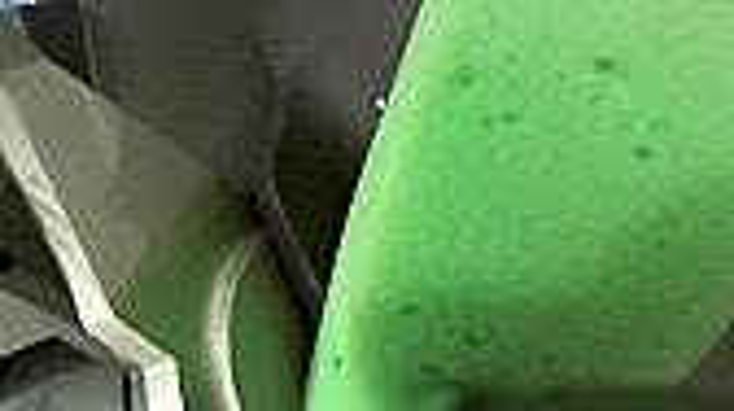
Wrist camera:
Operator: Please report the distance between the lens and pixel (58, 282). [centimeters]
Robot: About 11.1 centimeters
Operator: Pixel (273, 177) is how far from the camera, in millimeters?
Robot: About 154 millimeters
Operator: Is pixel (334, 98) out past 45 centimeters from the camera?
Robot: Nope
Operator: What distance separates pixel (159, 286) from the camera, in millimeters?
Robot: About 121 millimeters
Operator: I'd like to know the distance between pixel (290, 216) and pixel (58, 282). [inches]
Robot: About 3.0 inches
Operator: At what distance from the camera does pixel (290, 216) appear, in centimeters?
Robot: About 15.3 centimeters
